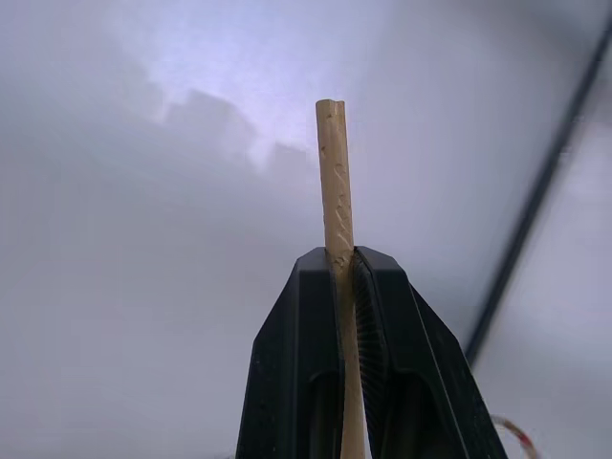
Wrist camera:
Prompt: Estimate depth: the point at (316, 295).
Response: 0.072m.

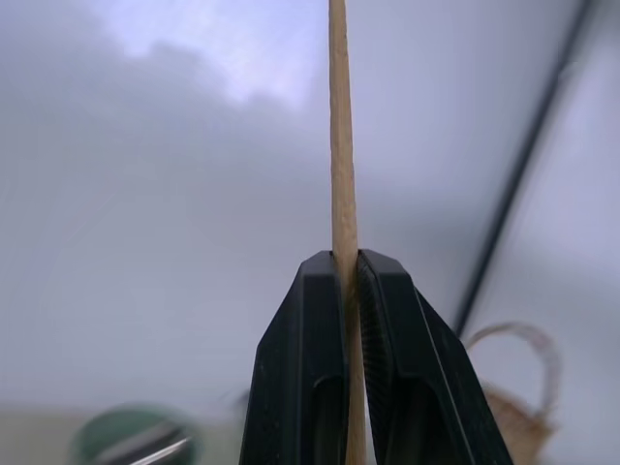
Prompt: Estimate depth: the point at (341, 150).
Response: 0.101m.

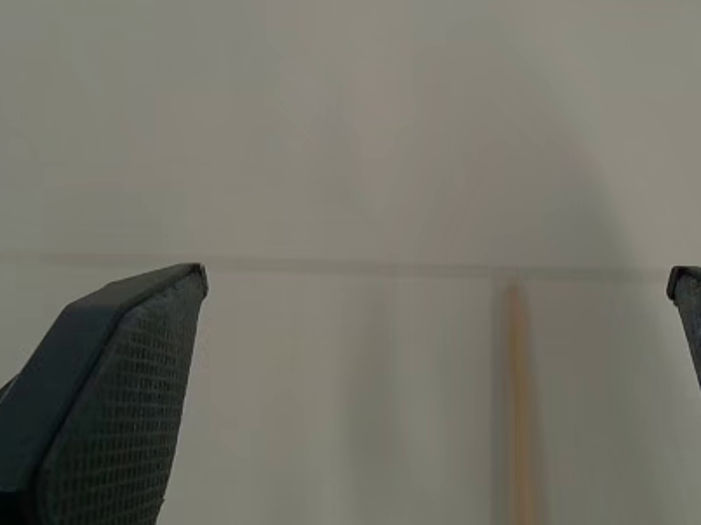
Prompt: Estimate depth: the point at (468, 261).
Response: 0.243m.

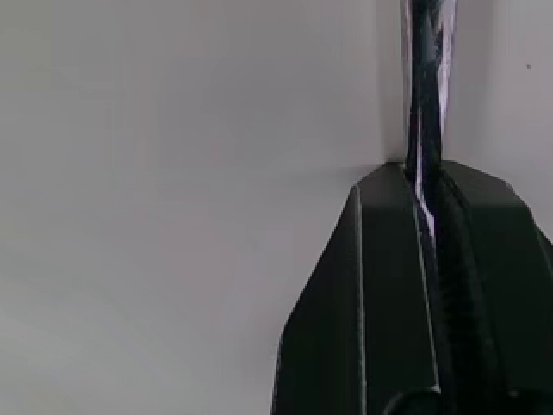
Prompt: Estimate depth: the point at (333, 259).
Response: 0.071m.

